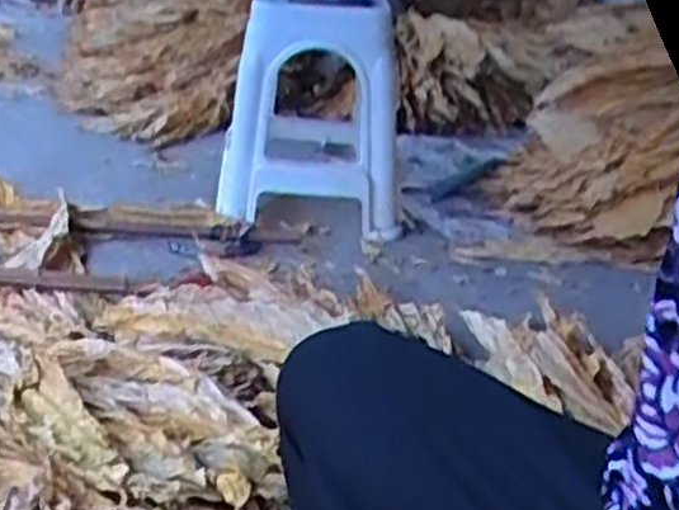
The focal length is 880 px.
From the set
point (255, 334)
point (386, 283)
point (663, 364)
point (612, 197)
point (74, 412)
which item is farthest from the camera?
point (612, 197)

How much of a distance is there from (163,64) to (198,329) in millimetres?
1701

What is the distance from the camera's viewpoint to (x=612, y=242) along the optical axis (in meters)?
1.875

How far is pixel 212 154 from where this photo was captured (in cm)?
239.3

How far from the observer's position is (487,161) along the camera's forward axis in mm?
2343

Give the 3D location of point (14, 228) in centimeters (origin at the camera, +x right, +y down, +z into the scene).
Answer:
(-65.0, -5.2, 174.1)

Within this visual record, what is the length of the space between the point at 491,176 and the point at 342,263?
597 millimetres

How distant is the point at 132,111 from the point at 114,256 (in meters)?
1.018

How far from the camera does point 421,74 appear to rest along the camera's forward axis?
2707mm

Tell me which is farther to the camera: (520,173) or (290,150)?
(290,150)

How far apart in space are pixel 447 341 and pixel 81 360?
23.19 inches

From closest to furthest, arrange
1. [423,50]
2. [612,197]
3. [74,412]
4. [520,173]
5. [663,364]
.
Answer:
1. [663,364]
2. [74,412]
3. [612,197]
4. [520,173]
5. [423,50]

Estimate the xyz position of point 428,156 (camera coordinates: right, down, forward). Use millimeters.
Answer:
(253, -281, 2523)

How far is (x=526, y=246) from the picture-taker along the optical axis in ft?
6.109

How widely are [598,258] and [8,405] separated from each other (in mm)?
1303

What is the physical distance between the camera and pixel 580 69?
2201 mm

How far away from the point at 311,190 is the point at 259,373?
35.82 inches

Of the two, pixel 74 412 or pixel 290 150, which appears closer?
pixel 74 412

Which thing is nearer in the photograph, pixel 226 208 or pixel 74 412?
pixel 74 412

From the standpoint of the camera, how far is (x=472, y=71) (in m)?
2.699

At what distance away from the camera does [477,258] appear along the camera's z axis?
1830 mm

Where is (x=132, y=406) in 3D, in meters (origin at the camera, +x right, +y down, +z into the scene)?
(-0.216, 0.158, 0.911)

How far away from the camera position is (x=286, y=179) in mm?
1938
